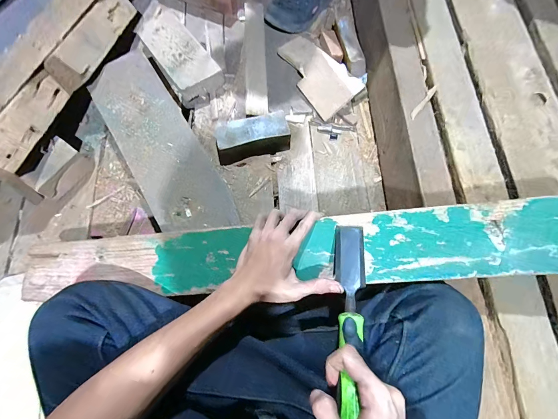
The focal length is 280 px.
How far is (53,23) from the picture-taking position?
57.6 cm

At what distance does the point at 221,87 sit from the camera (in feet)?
2.325

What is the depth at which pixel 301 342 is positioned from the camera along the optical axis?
41.3 cm

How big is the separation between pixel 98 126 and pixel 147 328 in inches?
21.38

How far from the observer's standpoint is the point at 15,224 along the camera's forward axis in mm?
623

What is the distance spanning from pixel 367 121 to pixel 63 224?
0.731 m

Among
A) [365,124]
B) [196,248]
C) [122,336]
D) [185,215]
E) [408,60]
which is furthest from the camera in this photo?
[365,124]

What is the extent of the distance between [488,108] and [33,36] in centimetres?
89.7

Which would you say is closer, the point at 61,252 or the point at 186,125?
the point at 61,252

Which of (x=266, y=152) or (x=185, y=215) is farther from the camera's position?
(x=266, y=152)

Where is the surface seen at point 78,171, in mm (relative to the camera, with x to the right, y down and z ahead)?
(-448, -85, 631)

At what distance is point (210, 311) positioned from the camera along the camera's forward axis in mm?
352

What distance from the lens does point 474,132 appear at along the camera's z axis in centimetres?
53.0

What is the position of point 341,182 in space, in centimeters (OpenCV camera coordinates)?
(14.0, -6.0, 63.4)

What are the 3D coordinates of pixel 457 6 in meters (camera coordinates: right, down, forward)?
(0.406, -0.463, 0.644)

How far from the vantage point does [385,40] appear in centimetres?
60.8

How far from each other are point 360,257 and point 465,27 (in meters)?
0.609

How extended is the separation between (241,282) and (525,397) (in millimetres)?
425

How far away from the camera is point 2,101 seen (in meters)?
0.513

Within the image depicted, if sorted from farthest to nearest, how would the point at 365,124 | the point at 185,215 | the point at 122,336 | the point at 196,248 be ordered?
the point at 365,124 → the point at 185,215 → the point at 196,248 → the point at 122,336

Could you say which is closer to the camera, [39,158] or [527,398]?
[527,398]

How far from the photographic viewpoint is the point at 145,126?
0.587m

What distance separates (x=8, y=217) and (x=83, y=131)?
247mm
